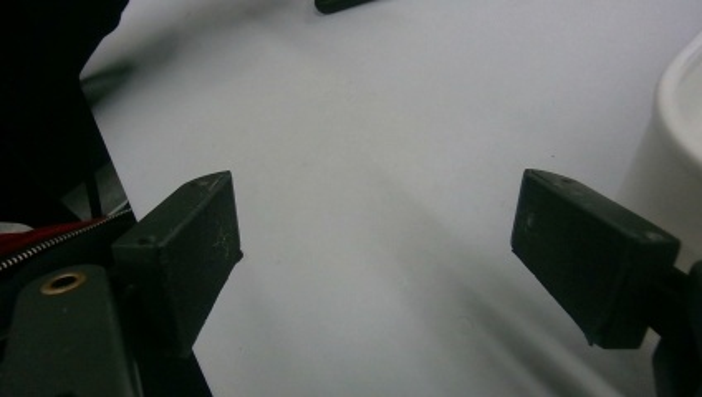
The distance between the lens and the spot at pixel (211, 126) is 26.4 centimetres.
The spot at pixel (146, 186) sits 25.0 centimetres from the camera.
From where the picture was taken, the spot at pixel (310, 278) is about 17.3 centimetres away.
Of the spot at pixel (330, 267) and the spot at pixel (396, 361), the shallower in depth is the spot at pixel (396, 361).
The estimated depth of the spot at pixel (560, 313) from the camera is 13.2 centimetres.
